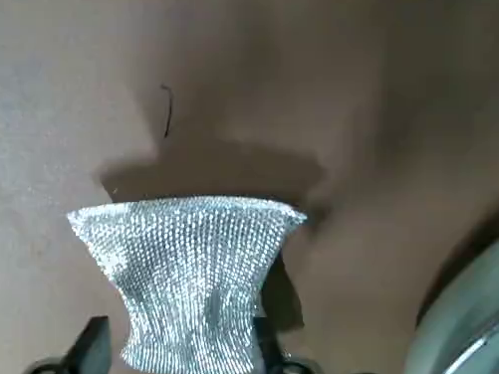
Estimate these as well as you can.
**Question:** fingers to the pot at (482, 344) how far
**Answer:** 11 cm

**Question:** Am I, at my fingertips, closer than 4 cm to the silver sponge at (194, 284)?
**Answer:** yes

